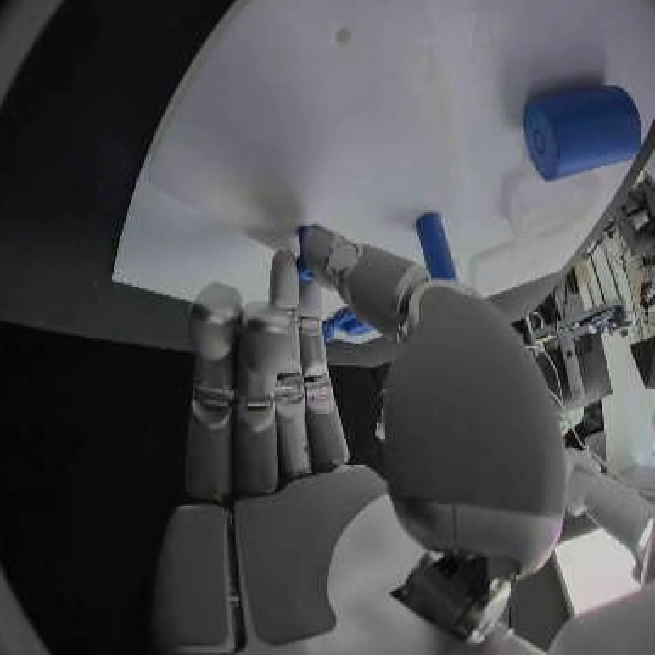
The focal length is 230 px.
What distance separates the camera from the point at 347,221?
0.128m

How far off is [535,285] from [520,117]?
0.358 metres

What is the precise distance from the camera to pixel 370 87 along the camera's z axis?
0.066m

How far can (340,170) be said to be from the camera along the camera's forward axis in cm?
9.7

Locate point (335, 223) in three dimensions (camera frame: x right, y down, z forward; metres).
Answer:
(0.004, -0.048, 0.127)

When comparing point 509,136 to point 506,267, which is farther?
point 506,267

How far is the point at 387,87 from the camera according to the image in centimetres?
6.7

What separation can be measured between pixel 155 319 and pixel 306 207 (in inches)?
8.74

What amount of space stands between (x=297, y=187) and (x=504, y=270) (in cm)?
25.1

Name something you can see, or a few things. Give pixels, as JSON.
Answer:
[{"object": "small blue peg", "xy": [306, 272]}]

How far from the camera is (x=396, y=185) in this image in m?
0.111

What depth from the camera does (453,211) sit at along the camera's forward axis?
5.30 inches

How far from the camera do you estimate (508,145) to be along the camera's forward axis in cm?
8.5

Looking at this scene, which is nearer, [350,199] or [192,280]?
[350,199]

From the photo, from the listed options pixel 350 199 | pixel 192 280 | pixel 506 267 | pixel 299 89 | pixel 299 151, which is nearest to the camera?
pixel 299 89

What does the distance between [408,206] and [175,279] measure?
0.174 meters

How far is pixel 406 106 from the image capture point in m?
0.074

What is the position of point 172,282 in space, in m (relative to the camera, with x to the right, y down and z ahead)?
(-0.125, -0.029, 0.160)
